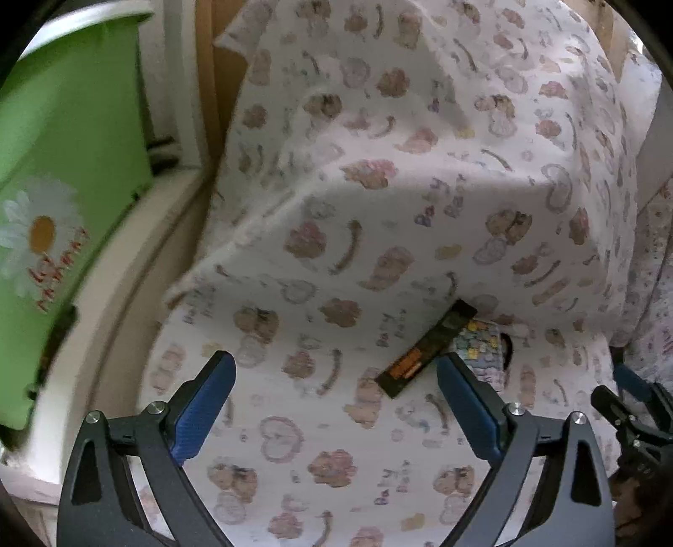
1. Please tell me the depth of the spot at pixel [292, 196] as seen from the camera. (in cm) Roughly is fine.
15
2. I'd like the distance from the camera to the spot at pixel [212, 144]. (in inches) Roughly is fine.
13
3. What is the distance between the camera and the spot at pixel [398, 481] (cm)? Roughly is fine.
14
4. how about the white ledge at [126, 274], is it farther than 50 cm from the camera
No.
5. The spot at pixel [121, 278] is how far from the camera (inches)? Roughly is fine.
8
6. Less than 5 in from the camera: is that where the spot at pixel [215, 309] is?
No.
